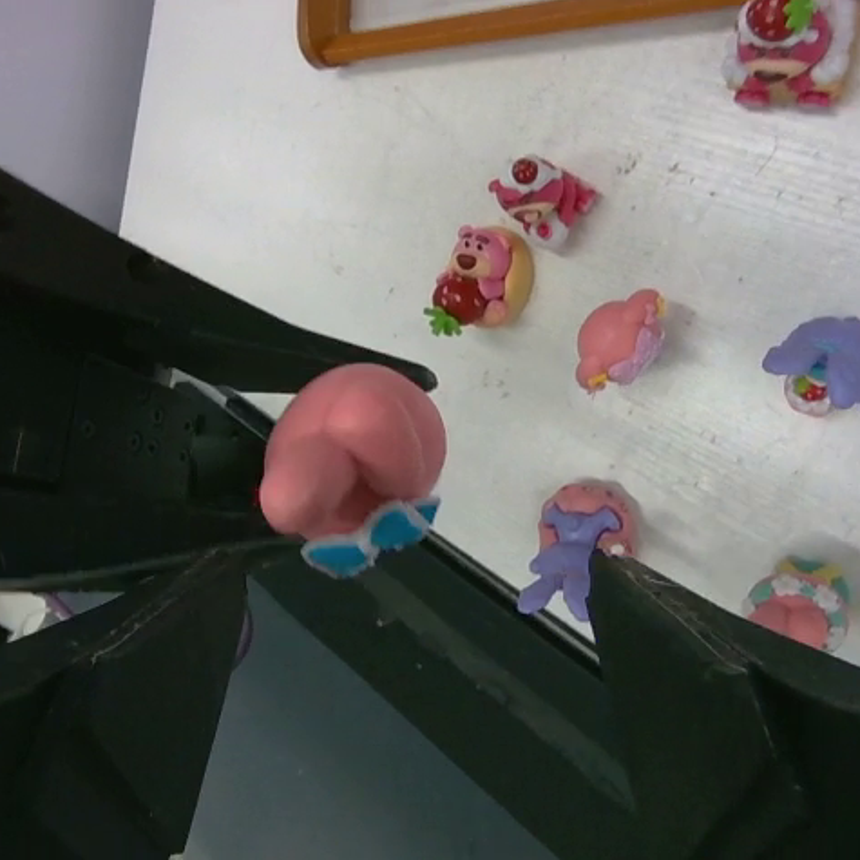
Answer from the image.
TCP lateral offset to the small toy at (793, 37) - 155 millimeters to the right
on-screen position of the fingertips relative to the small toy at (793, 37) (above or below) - below
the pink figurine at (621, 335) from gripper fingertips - 239 millimeters
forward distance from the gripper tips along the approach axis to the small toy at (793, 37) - 221 millimeters
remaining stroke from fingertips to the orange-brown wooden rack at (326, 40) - 421 millimeters
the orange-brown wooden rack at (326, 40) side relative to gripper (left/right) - left
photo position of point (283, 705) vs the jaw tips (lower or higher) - lower
